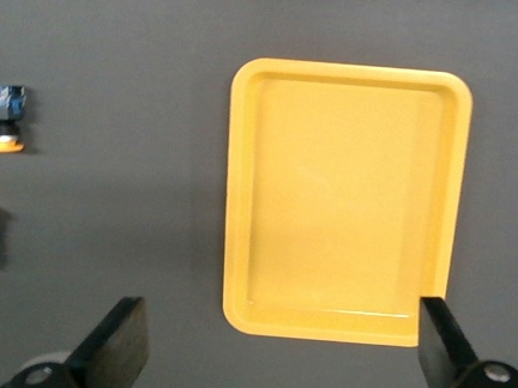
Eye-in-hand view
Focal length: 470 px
(1) Could you tell me whether the yellow tray would fit into a gap 10 cm wide? Format: JSON
Solution: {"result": false}
(2) what is distance of the yellow tray to the camera
[cm] Format: JSON
Solution: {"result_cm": 55.9}
